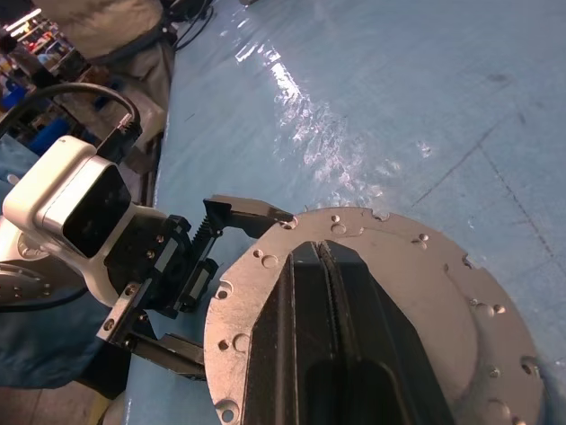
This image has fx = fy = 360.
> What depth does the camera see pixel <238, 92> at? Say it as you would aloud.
Forty-five centimetres.
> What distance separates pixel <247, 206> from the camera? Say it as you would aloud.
Twenty centimetres.
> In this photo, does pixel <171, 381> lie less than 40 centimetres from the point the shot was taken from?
Yes.
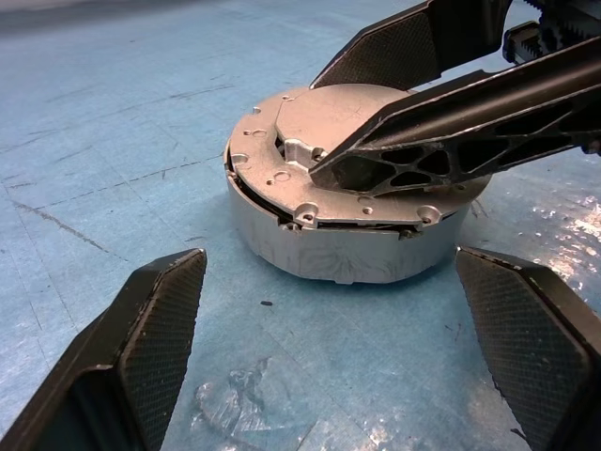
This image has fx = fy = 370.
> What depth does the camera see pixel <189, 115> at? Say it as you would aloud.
Twenty-four centimetres.
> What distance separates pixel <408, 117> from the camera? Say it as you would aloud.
Nine centimetres.
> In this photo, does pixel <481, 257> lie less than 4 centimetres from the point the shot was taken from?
No.
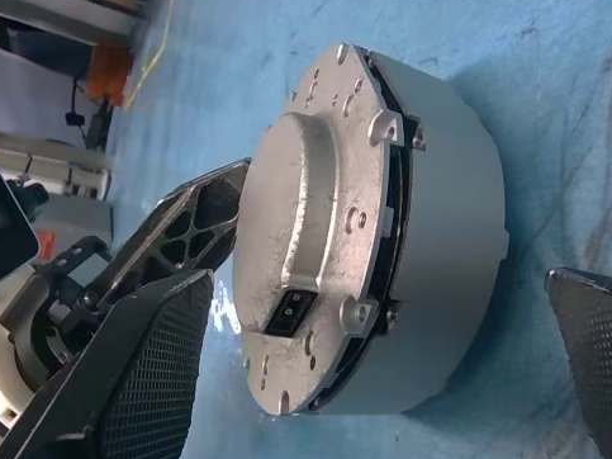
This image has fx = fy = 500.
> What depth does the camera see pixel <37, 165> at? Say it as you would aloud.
Eighty-six centimetres.
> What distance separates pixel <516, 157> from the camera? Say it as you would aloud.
Twelve centimetres.
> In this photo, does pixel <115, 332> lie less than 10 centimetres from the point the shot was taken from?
Yes.
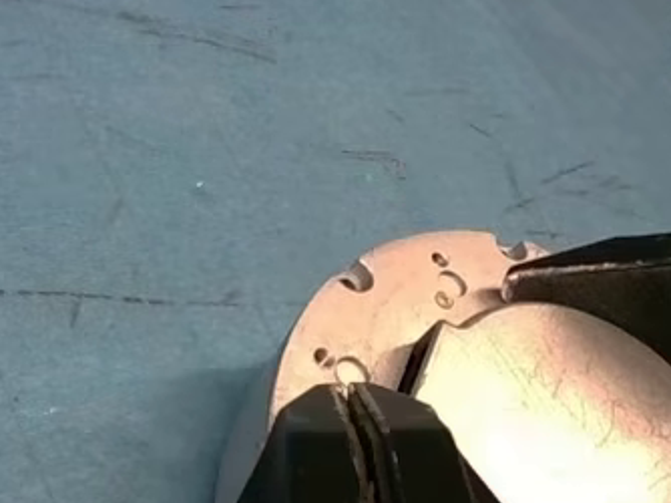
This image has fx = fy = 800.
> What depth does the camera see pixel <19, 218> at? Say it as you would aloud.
Fourteen centimetres.
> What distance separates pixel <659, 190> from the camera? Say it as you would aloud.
Thirty-one centimetres.
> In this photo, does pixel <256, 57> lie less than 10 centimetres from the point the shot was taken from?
No.
